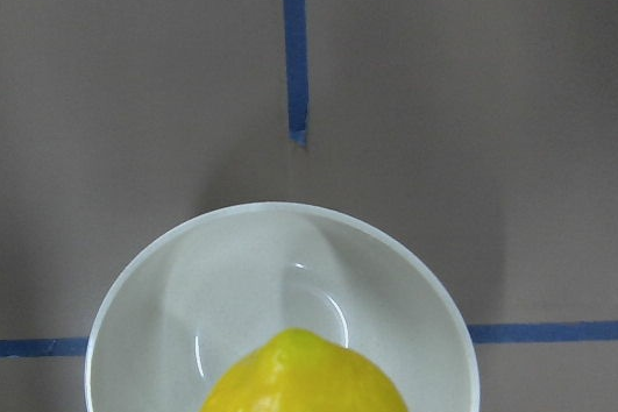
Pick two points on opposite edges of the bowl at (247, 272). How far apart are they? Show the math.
Real size ≈ 14.1 cm
Edge pixels: (86, 356), (465, 325)
Size in the image = √((465 - 86)² + (356 - 325)²) = 380 px
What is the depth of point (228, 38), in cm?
24.9
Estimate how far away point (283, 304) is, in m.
0.27
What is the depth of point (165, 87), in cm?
25.7
